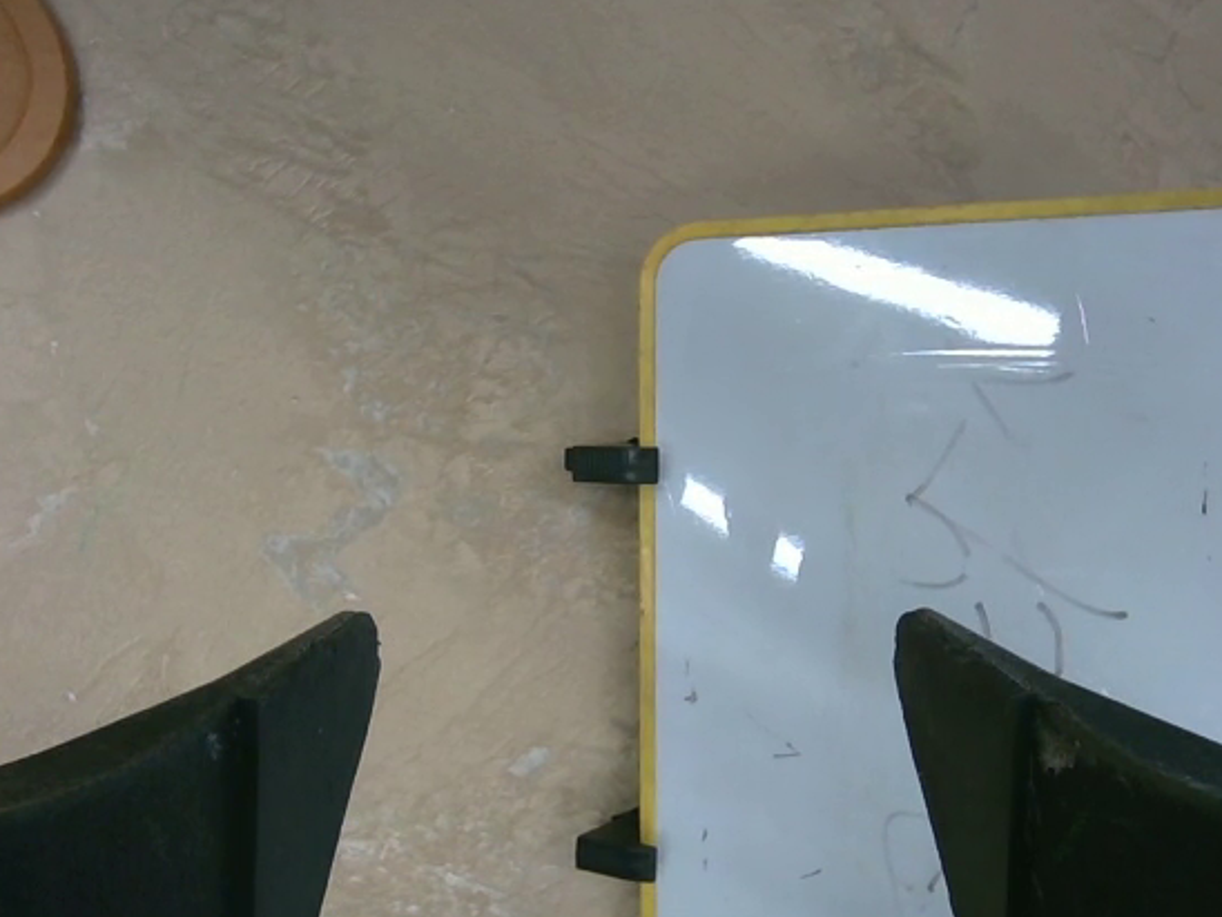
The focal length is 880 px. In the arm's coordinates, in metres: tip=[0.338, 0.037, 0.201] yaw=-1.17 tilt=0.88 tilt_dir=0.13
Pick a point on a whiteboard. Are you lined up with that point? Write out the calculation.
Whiteboard: at (1015, 420)
Spot straight below the gripper: (481, 550)
Error right in the picture ≈ 0.159 m
Error up in the picture ≈ 0.045 m
Picture right, in the arm's axes = (cos(yaw), sin(yaw)) = (cos(-1.17), sin(-1.17)) = (0.390, -0.921)
Picture up, in the arm's axes = (-sin(yaw), cos(yaw)) = (0.921, 0.390)
Move = error right * picture right + error up * picture up = 0.159 * (0.390, -0.921) + 0.045 * (0.921, 0.390) = (0.103, -0.129) m
Goal = tip + move = (0.338, 0.037) + (0.103, -0.129) = (0.441, -0.092) m
Length of the move = sqrt(0.103^2 + (-0.129)^2) = 0.165 m
Lined up (within 0.02 m)? 0.165 >= 0.02, so no
